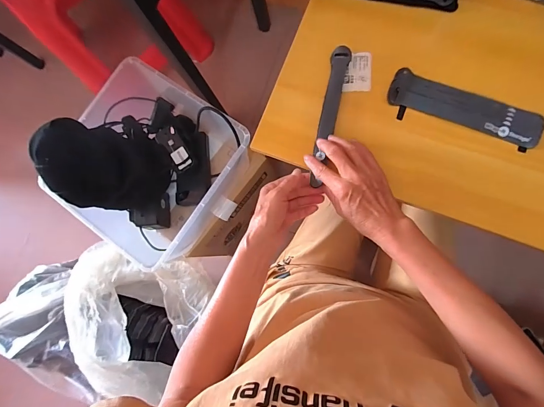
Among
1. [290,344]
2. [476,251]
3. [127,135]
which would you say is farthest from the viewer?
[476,251]

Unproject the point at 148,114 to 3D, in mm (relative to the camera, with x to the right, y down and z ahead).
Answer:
(-266, -193, 690)

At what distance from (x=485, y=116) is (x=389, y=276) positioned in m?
0.277

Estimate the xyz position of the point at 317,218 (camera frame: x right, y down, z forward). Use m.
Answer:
(0.080, 0.026, 0.543)

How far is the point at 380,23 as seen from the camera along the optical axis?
45.7 centimetres

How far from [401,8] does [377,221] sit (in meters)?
0.318

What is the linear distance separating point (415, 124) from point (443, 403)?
33.7 centimetres

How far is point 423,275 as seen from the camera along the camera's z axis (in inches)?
13.66

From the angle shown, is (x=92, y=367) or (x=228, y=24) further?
(x=228, y=24)

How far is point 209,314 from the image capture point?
369 millimetres

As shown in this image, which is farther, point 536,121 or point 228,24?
point 228,24

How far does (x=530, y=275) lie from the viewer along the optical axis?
853 mm

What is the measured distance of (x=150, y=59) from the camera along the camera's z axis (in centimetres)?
83.8

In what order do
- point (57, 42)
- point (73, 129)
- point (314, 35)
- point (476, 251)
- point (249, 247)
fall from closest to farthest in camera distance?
point (249, 247) → point (314, 35) → point (73, 129) → point (57, 42) → point (476, 251)

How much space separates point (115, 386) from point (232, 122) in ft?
1.564

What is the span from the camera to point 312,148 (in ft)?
1.438

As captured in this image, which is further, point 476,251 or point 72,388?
point 476,251

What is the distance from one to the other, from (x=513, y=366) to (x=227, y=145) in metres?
0.600

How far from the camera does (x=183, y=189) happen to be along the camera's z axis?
2.257ft

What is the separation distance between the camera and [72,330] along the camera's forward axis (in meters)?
0.585

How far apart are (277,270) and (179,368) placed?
0.224 m

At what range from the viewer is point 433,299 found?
13.43 inches

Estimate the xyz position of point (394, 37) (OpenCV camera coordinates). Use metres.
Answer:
(0.180, -0.243, 0.460)
